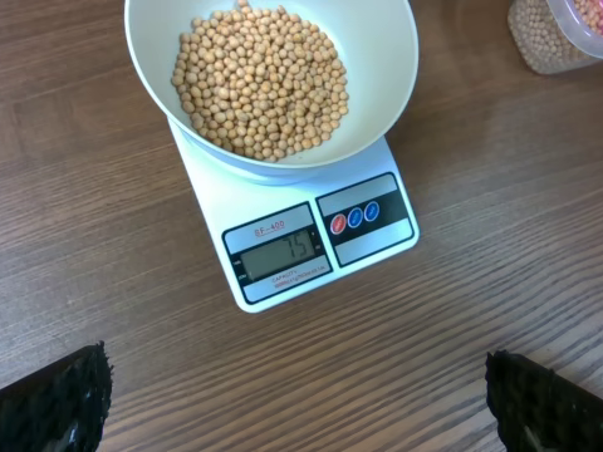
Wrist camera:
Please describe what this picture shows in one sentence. A white bowl of round, beige beans rests on a white digital scale on a wooden surface, with part of a clear container of similar contents at the upper right and two black gripper fingers at the lower edges.
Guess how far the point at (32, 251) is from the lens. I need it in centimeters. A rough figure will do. 28 centimeters
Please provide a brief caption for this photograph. Bowl of beans on a digital scale
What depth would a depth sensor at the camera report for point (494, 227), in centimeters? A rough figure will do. 35 centimeters
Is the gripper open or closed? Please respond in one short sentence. The gripper is open.
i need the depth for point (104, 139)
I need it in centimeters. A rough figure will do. 30 centimeters
